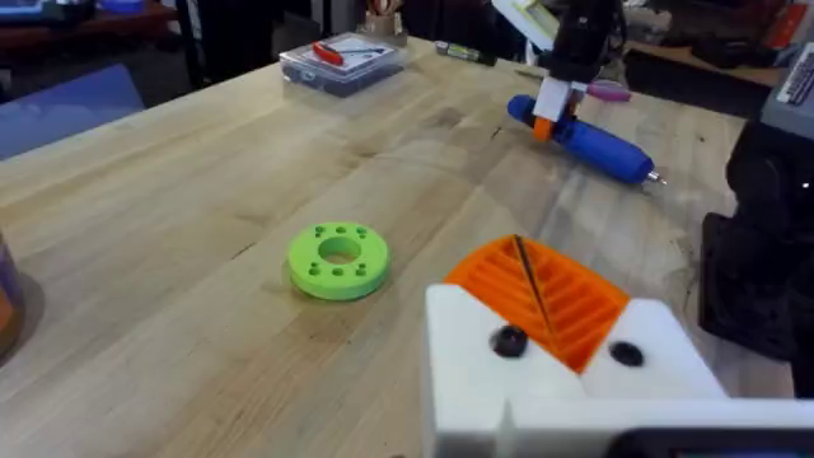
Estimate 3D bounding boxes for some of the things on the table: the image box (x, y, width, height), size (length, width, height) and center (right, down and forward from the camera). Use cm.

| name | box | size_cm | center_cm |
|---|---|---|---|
| green plastic ring | [287, 221, 102, 79] | [8.4, 8.1, 2.0] | [-6.1, 3.1, 40.9] |

